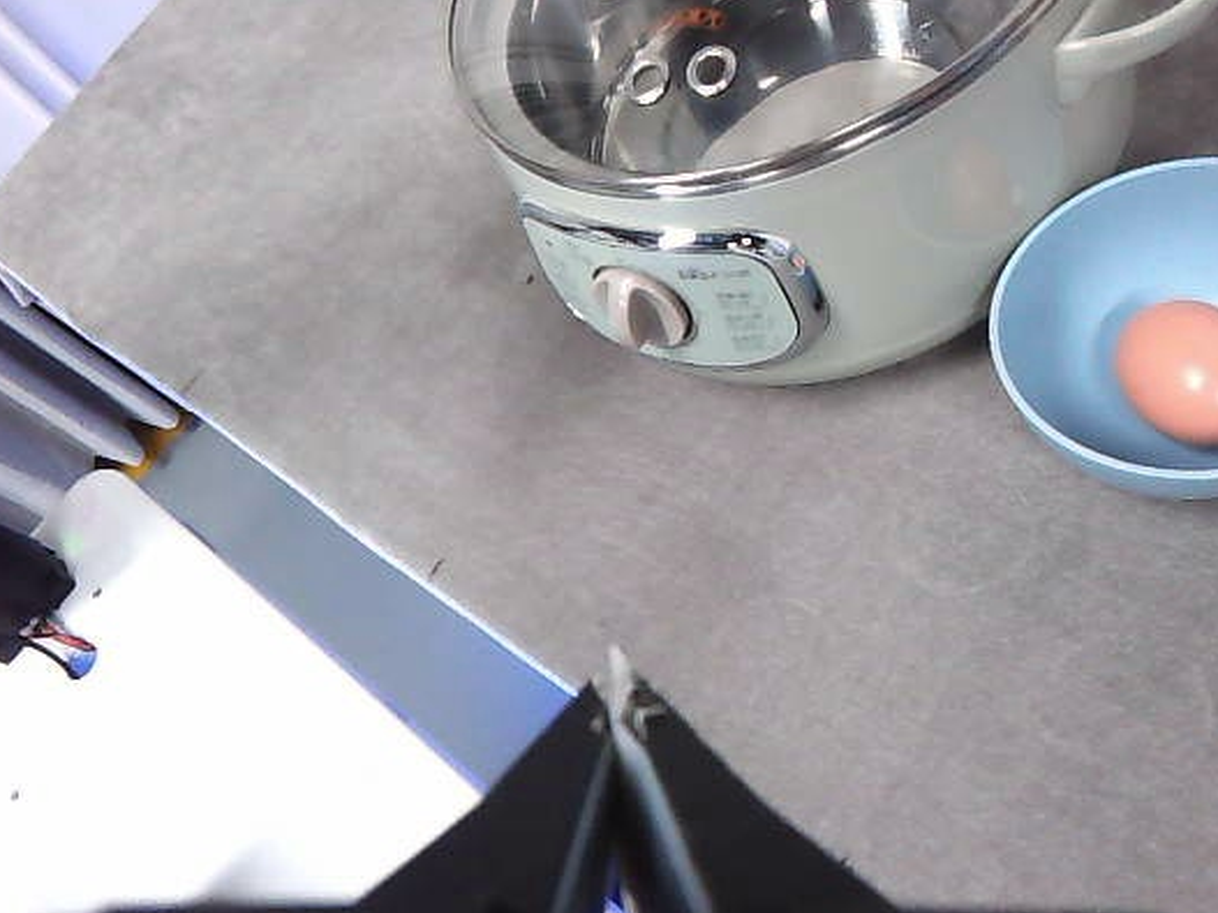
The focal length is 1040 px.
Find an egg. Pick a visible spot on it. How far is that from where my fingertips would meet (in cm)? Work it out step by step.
Where the fingertips would meet: pixel (618, 703), depth: about 13.4 cm
Egg: pixel (1193, 370), depth: about 34.2 cm
Ahead = object depth - fingertip depth = 34.2 - 13.4 = 20.8 cm
Right of the fingertips: about 18.7 cm
Down from the fingertips: about -6.9 cm
Distance = sqrt(ahead^2 + right^2 + down^2) = sqrt(20.8^2 + 18.7^2 + (-6.9)^2) = 28.8 cm
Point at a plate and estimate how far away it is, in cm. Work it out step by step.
Location: (1066, 345)
Edges: (1164, 162), (1164, 498)
Size in pixels = 498 - 162 = 336 px
Physical size: about 11.6 cm
Depth = focal length * physical size / size in pixels = 1040 * 11.6 / 336 = 35.9 cm
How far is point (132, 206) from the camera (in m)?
0.674
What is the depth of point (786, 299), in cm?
35.2
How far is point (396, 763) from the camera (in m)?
0.433
